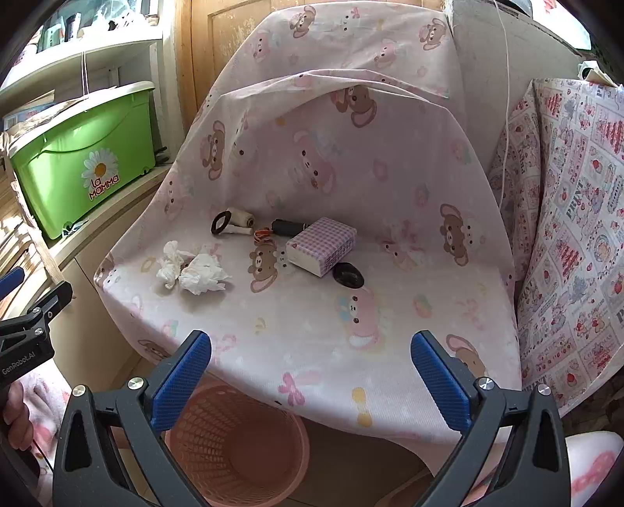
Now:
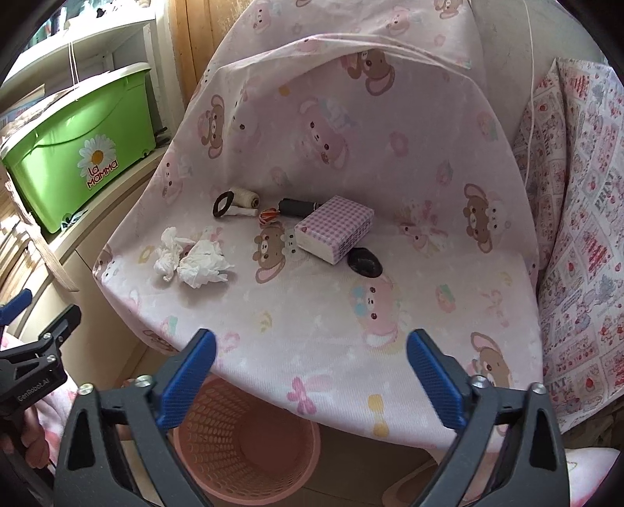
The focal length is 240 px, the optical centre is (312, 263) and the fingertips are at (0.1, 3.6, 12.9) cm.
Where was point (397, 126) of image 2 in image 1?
[379, 155]
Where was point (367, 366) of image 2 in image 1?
[351, 363]
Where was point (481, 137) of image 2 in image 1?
[456, 161]
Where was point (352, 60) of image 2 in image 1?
[340, 95]
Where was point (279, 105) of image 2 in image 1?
[276, 134]
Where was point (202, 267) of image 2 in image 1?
[202, 276]
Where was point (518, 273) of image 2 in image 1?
[494, 284]
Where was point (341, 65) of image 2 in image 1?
[330, 100]
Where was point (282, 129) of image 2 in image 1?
[277, 156]
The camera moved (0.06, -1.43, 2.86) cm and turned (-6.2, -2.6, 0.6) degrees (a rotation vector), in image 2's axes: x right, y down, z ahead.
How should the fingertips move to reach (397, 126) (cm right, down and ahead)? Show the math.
Same point in image 1: (379, 155)
Lens distortion: too large to triangulate
Depth by eye ≈ 19.9 cm
Right of the camera ≈ 8.5 cm
Down from the camera ≈ -13.5 cm
Offset = (right, down, depth) − fingertips = (8.5, -13.5, 19.9) − (0.1, 3.6, 12.9) = (8.4, -17.1, 7.0) cm
Is that point where the fingertips would close? no
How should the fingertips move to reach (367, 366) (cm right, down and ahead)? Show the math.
Same point in image 1: (351, 363)
Lens distortion: small
With the camera's turn undone = (351, 363) rotated by (6.2, 2.6, -0.6) degrees = (361, 334)
Disparity in y = 334 − 366 = -32 px
Pixels from centre = 334 − 263 = 71 px
Depth = (focal length × move down − pixels from centre × move ahead) ÷ disparity = (240 × (-1.43) − 71 × 2.86) ÷ (-32) = (-343.2 − 203.06) ÷ (-32) = -546.26 ÷ (-32) = 17.1 cm
Right of the camera ≈ 4.3 cm
Down from the camera ≈ 8.0 cm
Offset = (right, down, depth) − fingertips = (4.3, 8.0, 17.1) − (0.1, 3.6, 12.9) = (4.2, 4.4, 4.2) cm
Is that point where the fingertips would close? no
